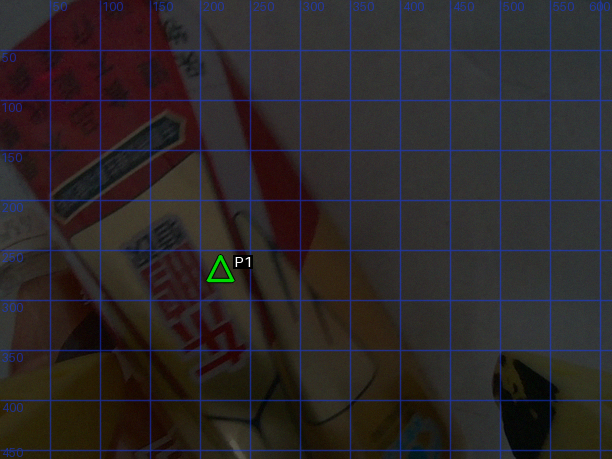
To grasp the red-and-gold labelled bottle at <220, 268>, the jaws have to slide left.
